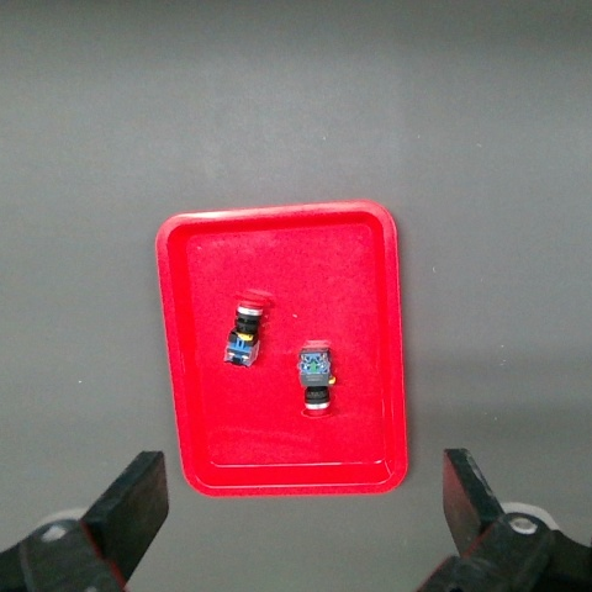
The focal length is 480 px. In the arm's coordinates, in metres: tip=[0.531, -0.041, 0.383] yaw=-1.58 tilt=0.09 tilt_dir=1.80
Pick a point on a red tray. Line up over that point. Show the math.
Red tray: at (323, 259)
Going straight down, the gripper lands at: (357, 318)
Gap right in the picture ~ -0.038 m
Gap up in the picture ~ 0.068 m
Picture right, in the arm's axes = (cos(yaw), sin(yaw)) = (cos(-1.58), sin(-1.58)) = (-0.009, -1.000)
Picture up, in the arm's axes = (-sin(yaw), cos(yaw)) = (1.000, -0.009)
Move = gap right * picture right + gap up * picture up = -0.038 * (-0.009, -1.000) + 0.068 * (1.000, -0.009) = (0.068, 0.037) m
Goal = tip + move = (0.531, -0.041) + (0.068, 0.037) = (0.599, -0.004) m
Length of the move = sqrt(0.068**2 + 0.037**2) = 0.077 m
Already lined up (within 0.02 m)? 0.077 >= 0.02, so no
